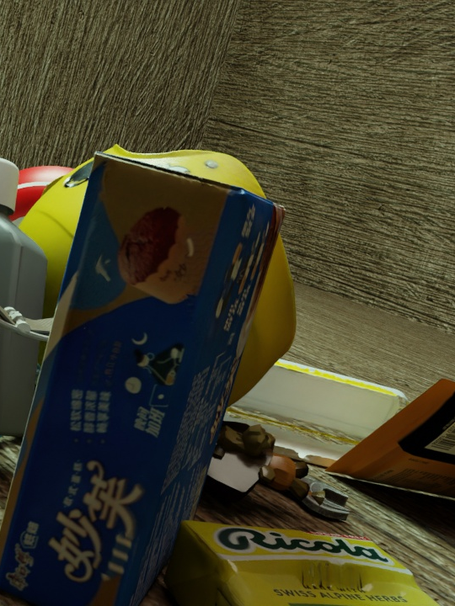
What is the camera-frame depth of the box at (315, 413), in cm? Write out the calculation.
Opposite edges: (226, 419), (405, 398)
True span across the view: about 16.4 cm
Span in the image = sqrt((405 - 226)^2 + (419 - 398)^2) = 180 px
Focal length: about 770 px
Depth = focal length * true span / span in the image = 770 * 16.4 / 180 = 70.2 cm
